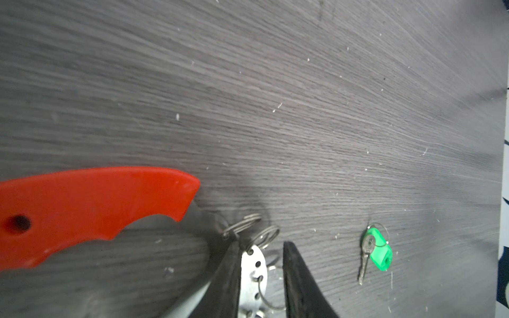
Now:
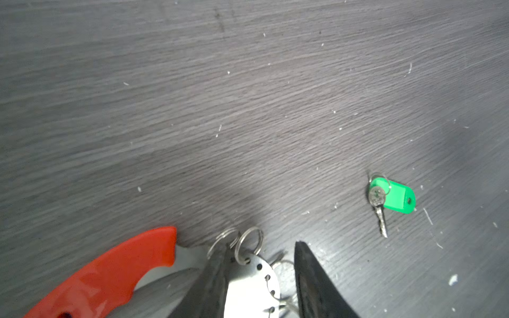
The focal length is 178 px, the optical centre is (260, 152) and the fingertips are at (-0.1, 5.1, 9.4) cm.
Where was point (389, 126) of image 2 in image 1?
[396, 189]
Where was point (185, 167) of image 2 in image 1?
[233, 123]
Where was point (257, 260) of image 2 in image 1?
[259, 256]
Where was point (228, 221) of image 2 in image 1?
[247, 201]
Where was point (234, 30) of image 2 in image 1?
[328, 26]
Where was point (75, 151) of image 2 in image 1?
[127, 29]
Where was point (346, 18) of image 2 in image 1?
[404, 81]
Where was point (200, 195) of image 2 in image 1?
[234, 160]
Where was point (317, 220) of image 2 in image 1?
[318, 241]
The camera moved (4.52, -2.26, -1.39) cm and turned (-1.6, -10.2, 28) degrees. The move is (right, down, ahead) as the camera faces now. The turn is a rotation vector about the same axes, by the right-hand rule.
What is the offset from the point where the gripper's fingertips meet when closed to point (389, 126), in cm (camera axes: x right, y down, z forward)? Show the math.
Same point in image 1: (396, 189)
Lens distortion: small
With the camera's turn undone = (396, 189) rotated by (1.6, 10.2, -28) degrees = (454, 101)
Shift in x = 454 - 389 = 65 px
Pixels from centre = 454 - 260 = 194 px
Depth = (focal length * move right - pixels from centre * move ahead) / shift = (178 * 4.52 - 194 * (-1.39)) / 65 = (804.56 - (-269.66)) / 65 = 1074.22 / 65 = 16.5 cm
Right of the camera: about 11.9 cm
Down from the camera: about -2.2 cm
From the fingertips = (right, down, depth) - fingertips = (11.9, -2.2, 16.5) - (-0.1, 5.1, 9.4) = (12.0, -7.3, 7.1) cm
Between the fingers? no
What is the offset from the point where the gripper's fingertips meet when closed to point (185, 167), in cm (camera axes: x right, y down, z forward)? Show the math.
Same point in image 1: (233, 123)
Lens distortion: small
With the camera's turn undone = (233, 123) rotated by (1.6, 10.2, -28) degrees = (252, 127)
Shift in x = 252 - 185 = 67 px
Pixels from centre = 252 - 260 = -8 px
Depth = (focal length * move right - pixels from centre * move ahead) / shift = (178 * 4.52 - (-8) * (-1.39)) / 67 = (804.56 - 11.12) / 67 = 793.44 / 67 = 11.8 cm
Right of the camera = (x - centre x) * depth / focal length = (185 - 260) * 11.8 / 178 = -5.0 cm
Down from the camera = (y - centre y) * depth / focal length = (167 - 152) * 11.8 / 178 = 1.0 cm
From the fingertips = (right, down, depth) - fingertips = (-5.0, 1.0, 11.8) - (-0.1, 5.1, 9.4) = (-4.9, -4.1, 2.4) cm
Between the fingers? no
